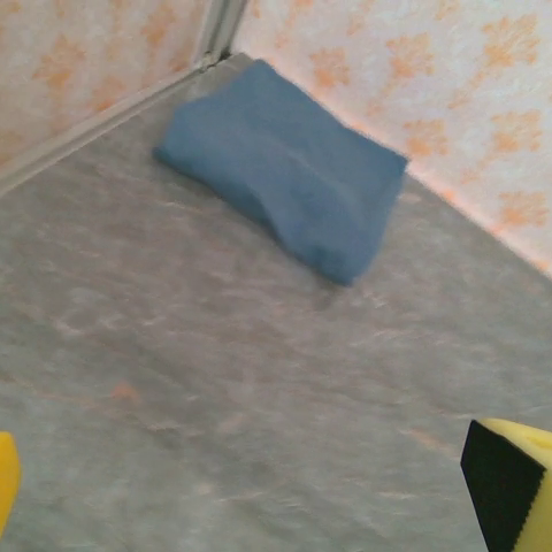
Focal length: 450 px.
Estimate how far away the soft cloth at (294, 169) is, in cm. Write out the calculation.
Physical span ≈ 21.3 cm
Endpoints: (194, 100), (383, 231)
Apparent span = √((383 − 194)² + (231 − 100)²) = 230 px
Depth = focal length × physical span / apparent span = 450 × 21.3 / 230 = 41.7 cm
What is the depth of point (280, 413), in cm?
32.8
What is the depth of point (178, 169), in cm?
41.1
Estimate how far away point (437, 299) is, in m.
0.450
